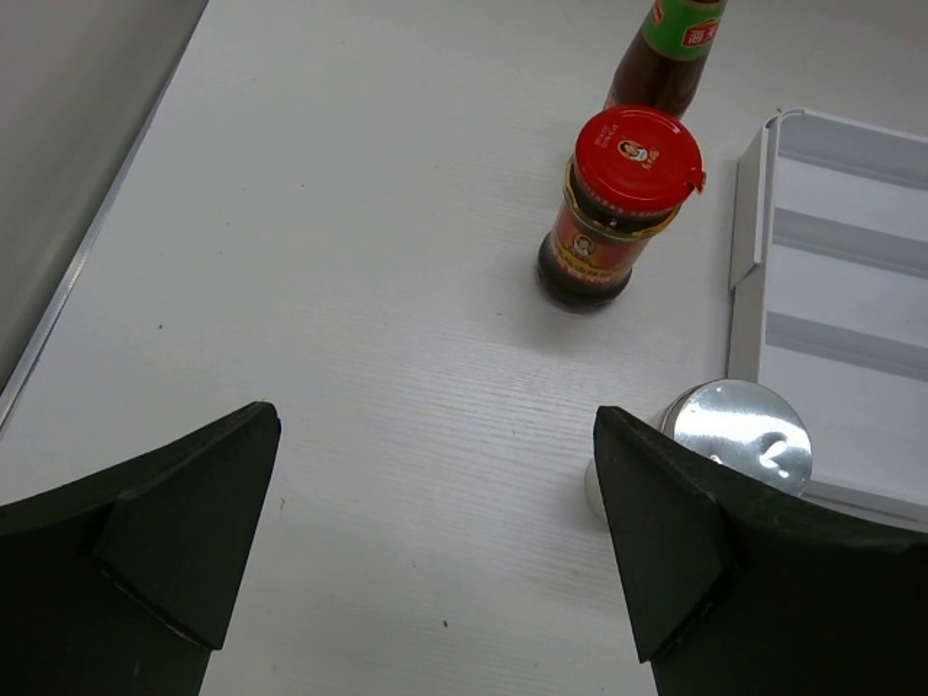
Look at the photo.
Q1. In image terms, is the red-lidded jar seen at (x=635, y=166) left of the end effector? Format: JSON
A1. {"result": false}

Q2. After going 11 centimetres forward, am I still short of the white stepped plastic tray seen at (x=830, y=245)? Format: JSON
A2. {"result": true}

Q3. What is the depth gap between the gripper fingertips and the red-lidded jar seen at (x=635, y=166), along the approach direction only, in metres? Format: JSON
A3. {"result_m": 0.174}

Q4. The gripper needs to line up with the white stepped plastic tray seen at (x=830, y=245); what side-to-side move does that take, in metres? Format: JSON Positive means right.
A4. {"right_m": 0.286}

